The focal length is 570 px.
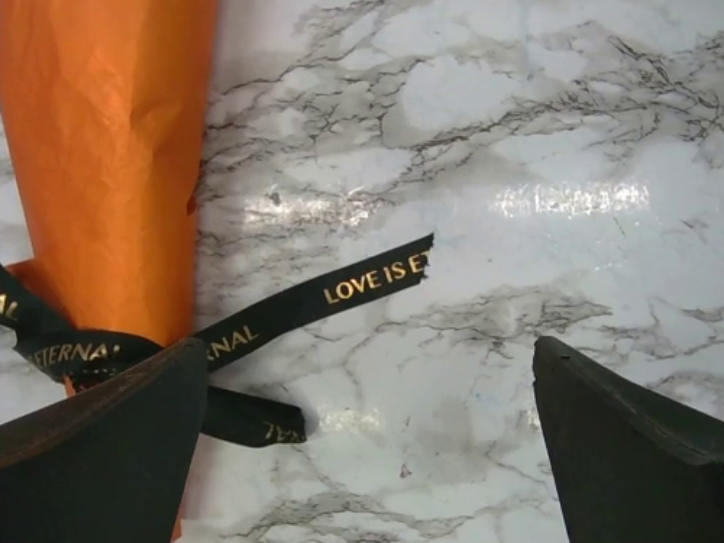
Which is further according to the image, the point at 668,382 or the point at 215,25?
the point at 215,25

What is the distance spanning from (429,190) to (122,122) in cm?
16.7

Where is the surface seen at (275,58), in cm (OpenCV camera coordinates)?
(-5.1, -12.8, 34.5)

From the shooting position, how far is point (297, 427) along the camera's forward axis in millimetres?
332

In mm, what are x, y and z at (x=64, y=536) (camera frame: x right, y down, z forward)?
(-44, 40, 86)

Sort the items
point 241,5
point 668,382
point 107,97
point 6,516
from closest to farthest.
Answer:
point 6,516
point 107,97
point 668,382
point 241,5

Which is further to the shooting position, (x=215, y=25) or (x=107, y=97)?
(x=215, y=25)

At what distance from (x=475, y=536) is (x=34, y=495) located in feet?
1.010

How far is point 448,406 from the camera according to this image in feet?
1.100

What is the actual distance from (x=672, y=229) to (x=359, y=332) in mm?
189

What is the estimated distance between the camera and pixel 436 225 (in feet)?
1.092

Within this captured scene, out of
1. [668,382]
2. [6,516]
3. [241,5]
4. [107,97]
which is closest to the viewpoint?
[6,516]

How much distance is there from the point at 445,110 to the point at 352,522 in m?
0.254

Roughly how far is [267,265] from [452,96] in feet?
0.490

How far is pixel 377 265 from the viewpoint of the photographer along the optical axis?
13.36 inches

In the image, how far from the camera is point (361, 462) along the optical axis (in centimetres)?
34.5

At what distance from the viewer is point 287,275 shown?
349mm

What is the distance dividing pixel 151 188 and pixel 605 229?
249mm

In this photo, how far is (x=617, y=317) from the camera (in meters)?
0.317

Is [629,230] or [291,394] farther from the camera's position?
[291,394]

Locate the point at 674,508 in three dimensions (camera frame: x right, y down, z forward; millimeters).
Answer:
(41, 31, 72)

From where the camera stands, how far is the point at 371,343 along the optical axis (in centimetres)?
34.2

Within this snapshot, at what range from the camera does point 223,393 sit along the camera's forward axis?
32.9 centimetres
